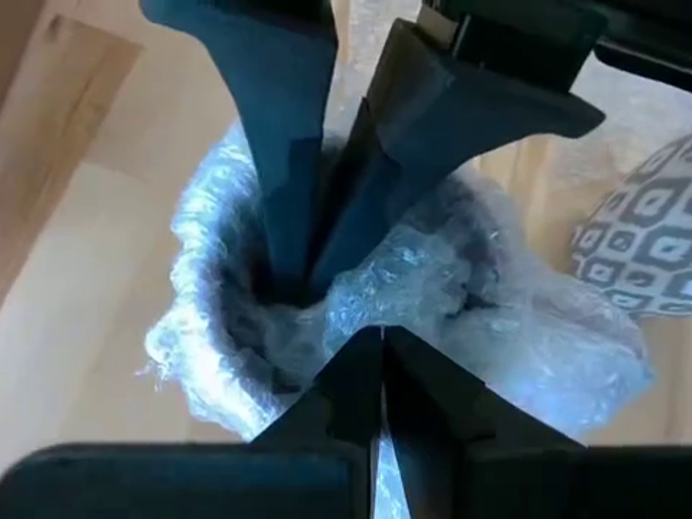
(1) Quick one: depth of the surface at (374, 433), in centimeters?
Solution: approximately 6.5 cm
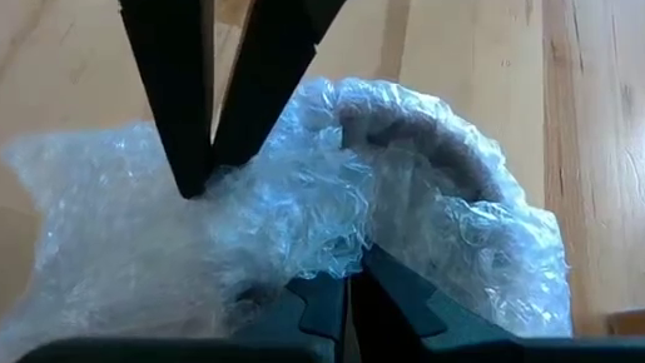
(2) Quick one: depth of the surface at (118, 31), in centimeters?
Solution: approximately 18.6 cm
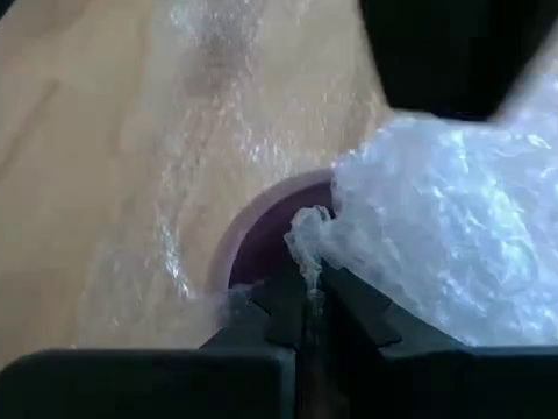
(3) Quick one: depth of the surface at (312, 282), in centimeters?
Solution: approximately 8.9 cm
